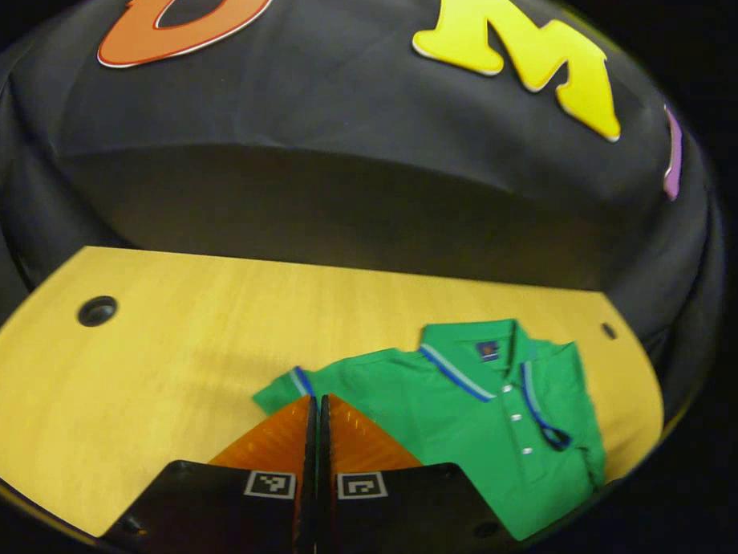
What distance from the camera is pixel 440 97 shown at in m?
0.171

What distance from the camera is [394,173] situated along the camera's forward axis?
0.754 ft

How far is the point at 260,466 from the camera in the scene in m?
0.062

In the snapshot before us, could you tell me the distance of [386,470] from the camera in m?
0.067

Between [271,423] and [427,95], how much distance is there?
0.291m

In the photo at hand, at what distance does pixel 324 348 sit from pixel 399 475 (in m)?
0.197

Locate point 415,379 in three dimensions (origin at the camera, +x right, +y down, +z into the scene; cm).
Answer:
(4.6, 11.2, 22.9)

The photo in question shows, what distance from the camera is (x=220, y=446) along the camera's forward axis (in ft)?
0.455

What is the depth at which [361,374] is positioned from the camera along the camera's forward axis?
0.225m

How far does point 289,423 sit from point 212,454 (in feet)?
0.402

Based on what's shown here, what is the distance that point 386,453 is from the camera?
79mm

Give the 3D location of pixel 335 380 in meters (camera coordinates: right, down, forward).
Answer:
(-0.029, 0.107, 0.214)

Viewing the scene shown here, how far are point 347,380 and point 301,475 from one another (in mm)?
159

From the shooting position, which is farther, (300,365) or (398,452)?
(300,365)

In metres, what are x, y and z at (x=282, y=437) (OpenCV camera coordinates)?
(-0.037, 0.079, 0.087)

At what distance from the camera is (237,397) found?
7.21 inches

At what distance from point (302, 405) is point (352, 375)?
0.109 m

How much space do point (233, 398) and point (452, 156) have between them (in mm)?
328

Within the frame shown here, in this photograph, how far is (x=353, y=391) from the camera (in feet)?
0.684
